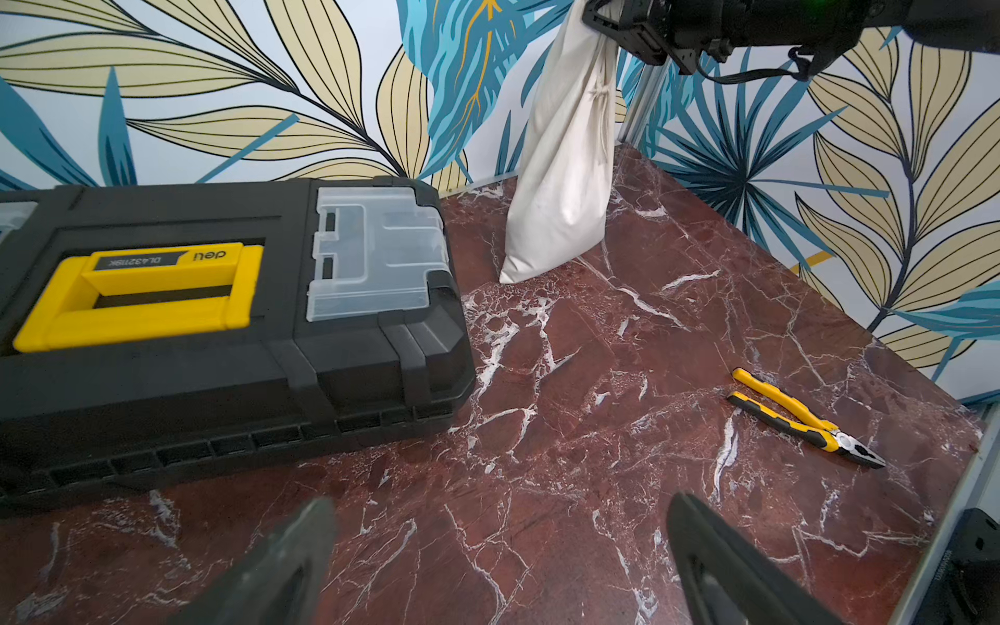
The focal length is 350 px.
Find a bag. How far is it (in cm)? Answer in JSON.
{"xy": [564, 178], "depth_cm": 40.3}
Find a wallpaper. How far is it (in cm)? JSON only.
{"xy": [849, 165], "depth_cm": 54.7}
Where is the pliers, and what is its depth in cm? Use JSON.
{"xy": [817, 433], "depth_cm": 42.2}
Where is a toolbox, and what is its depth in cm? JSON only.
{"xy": [230, 328], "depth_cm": 22.3}
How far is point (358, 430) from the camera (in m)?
0.275
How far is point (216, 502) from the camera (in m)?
0.321
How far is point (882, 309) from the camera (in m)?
0.578
